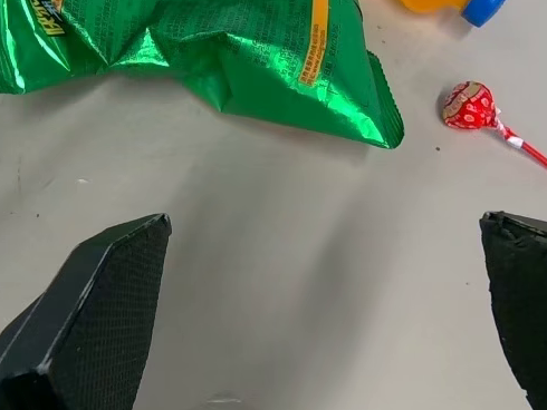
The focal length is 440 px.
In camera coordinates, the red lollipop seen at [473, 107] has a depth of 217 mm.
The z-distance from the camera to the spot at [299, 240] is 193 mm.
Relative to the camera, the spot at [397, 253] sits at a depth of 200 mm.
